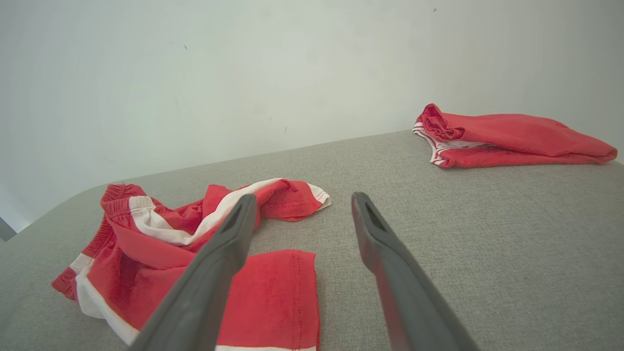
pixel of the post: can't see any post
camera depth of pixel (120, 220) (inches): 9.1
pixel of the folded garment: (506, 136)
